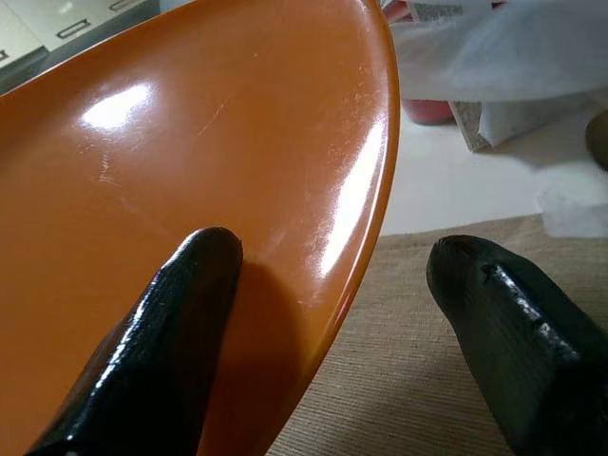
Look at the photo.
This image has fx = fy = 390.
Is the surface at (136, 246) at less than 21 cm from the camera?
yep
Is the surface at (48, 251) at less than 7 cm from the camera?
nope
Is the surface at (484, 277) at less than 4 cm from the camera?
nope
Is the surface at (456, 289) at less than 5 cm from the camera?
nope
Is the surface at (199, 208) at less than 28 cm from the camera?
yep
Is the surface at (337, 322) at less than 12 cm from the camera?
yep
